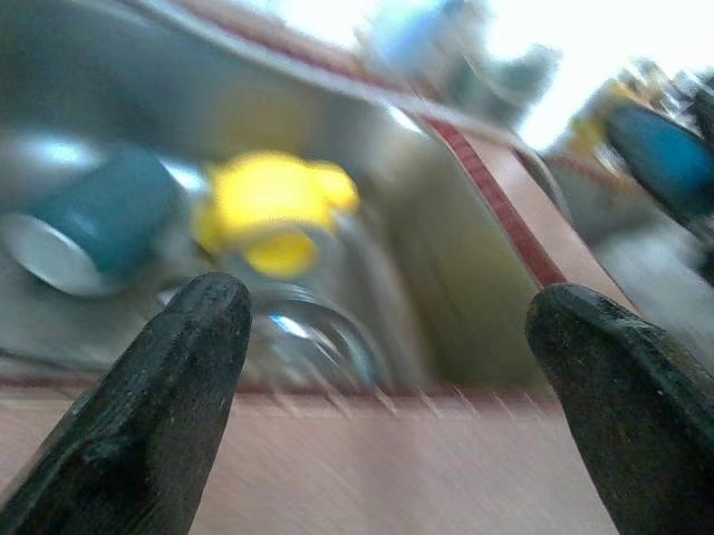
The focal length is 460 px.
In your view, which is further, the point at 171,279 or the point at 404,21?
the point at 404,21

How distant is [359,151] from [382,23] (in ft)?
0.388

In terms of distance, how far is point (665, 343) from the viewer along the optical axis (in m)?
0.070

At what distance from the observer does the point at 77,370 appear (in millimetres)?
289

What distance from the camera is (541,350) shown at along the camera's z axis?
96mm

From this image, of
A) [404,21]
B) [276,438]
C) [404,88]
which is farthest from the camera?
[404,88]

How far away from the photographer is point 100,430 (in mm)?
55

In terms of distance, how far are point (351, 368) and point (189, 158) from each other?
0.816 feet

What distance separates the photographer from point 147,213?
1.055 feet

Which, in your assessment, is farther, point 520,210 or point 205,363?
point 520,210

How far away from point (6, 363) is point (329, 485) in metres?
0.246

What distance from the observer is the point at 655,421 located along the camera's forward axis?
0.063 m

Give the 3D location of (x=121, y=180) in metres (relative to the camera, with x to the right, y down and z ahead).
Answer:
(-0.167, -0.062, 0.312)

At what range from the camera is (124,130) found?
0.386m

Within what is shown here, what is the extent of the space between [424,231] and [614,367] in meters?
0.357

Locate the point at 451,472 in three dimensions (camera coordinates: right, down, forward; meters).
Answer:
(0.034, 0.074, 0.161)

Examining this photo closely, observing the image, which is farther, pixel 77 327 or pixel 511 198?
pixel 511 198

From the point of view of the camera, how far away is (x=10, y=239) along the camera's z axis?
1.016 ft

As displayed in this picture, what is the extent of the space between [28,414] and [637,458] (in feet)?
0.452

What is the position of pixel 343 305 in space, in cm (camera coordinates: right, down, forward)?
(-1.5, 3.6, 42.3)

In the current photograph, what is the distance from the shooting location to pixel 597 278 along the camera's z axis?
1.111 ft

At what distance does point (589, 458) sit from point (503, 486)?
4.01 inches

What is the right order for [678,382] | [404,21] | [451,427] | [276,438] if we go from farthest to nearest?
[404,21] → [451,427] → [276,438] → [678,382]
